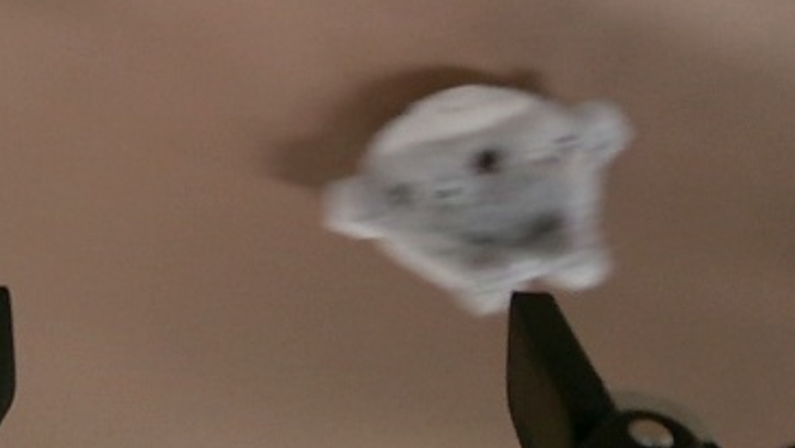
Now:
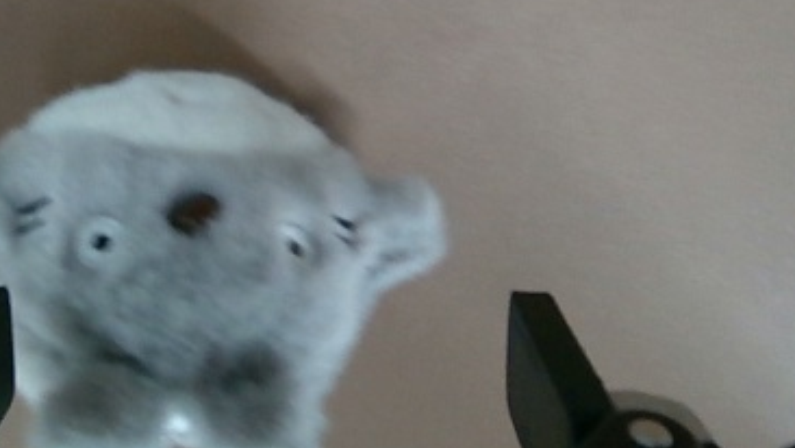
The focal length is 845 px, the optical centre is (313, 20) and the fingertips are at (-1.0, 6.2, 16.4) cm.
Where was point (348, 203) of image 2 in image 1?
[559, 130]
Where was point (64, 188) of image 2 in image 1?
[415, 174]
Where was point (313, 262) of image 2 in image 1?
[555, 164]
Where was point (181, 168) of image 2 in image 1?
[471, 145]
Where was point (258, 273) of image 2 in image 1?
[530, 179]
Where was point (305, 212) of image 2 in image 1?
[540, 141]
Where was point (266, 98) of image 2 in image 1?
[493, 89]
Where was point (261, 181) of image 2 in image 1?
[512, 134]
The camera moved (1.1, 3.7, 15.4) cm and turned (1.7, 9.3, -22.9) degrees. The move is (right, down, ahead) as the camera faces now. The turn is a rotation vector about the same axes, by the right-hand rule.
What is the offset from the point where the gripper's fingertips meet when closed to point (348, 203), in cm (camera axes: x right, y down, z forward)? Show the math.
Match in image 1: (559, 130)
Lens distortion: small
Corrected for the turn = (559, 130) rotated by (-1.7, -9.3, 22.9) degrees = (355, 210)
Shift in x = 355 - 348 = 7 px, too small to triangulate
Depth ~ 18.0 cm
Right of the camera = (x - centre x) * depth / focal length = (348 - 313) * 18.0 / 845 = 0.7 cm
Down from the camera = (y - centre y) * depth / focal length = (203 - 20) * 18.0 / 845 = 3.9 cm
Offset = (right, down, depth) - fingertips = (0.7, 3.9, 18.0) - (-1.0, 6.2, 16.4) = (1.7, -2.3, 1.6) cm
Between the fingers? no
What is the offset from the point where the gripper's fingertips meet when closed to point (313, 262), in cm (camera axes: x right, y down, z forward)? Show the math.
Match in image 1: (555, 164)
Lens distortion: small, but the parallax is too slight for a reliable depth
Depth ~ 17.3 cm
Right of the camera = (x - centre x) * depth / focal length = (313 - 313) * 17.3 / 845 = 0.0 cm
Down from the camera = (y - centre y) * depth / focal length = (262 - 20) * 17.3 / 845 = 5.0 cm
Offset = (right, down, depth) - fingertips = (0.0, 5.0, 17.3) - (-1.0, 6.2, 16.4) = (1.0, -1.2, 0.9) cm
Between the fingers? maybe
